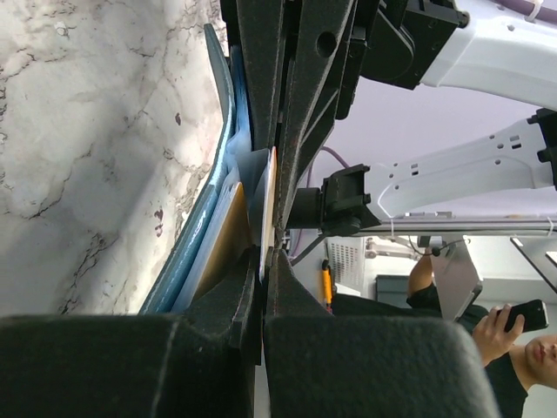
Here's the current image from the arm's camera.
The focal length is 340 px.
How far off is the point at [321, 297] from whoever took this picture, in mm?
Its depth is about 914 mm.
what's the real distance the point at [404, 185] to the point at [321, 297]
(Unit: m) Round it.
About 0.56 m, straight-line.
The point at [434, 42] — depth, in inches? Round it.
About 9 in from the camera.
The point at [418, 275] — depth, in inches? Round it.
46 in or so.
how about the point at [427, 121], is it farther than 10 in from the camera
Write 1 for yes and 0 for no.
1
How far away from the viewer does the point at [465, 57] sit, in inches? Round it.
Approximately 9 in.
